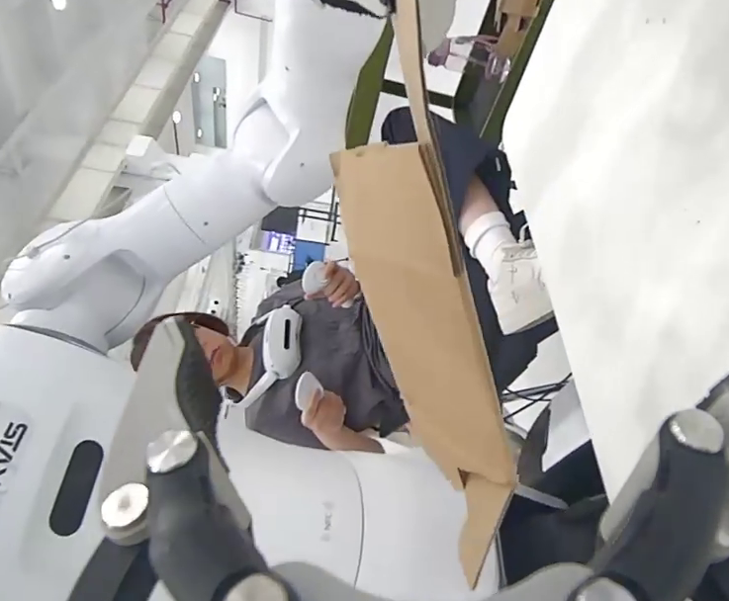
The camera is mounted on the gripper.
Input: Pixel <111, 123> vs pixel <590, 302>: is the first one nearer the camera? (Y/N)
Output: N
Input: Pixel <455, 54> vs pixel <128, 151>: is the first one nearer the camera? (Y/N)
Output: Y
Input: Pixel <408, 519> vs pixel <87, 135>: is the first one nearer the camera? (Y/N)
Output: Y
Input: Next, the distance between pixel <455, 54> and pixel <111, 123>.
Output: 6313 mm
Input: Can you estimate how far pixel <128, 151> is from pixel <408, 519>?
Output: 6447 mm
Input: Using depth, how far is pixel <590, 302> from pixel <87, 135>?
Output: 7150 mm
